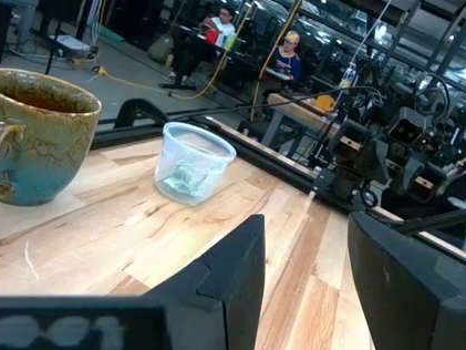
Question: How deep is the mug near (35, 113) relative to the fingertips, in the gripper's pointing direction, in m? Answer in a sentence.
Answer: The fingertips would come level with the mug near (35, 113) after a forward move of 0.20 m.

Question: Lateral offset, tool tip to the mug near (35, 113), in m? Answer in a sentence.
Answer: The TCP must translate sideways to align with the mug near (35, 113), by 0.22 m left.

